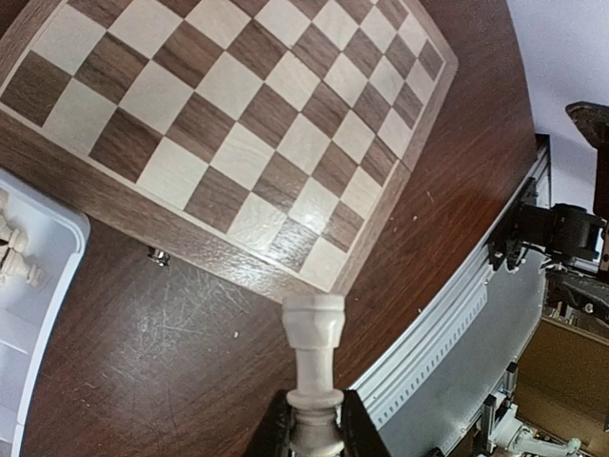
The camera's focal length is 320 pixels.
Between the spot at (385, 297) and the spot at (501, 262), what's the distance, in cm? 26.9 cm
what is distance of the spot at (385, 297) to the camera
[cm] 32.1 cm
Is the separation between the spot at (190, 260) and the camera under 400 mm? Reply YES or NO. YES
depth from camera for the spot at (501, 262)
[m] 0.458 m
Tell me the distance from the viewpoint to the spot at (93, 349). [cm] 17.3 cm
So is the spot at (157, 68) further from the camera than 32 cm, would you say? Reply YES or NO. NO
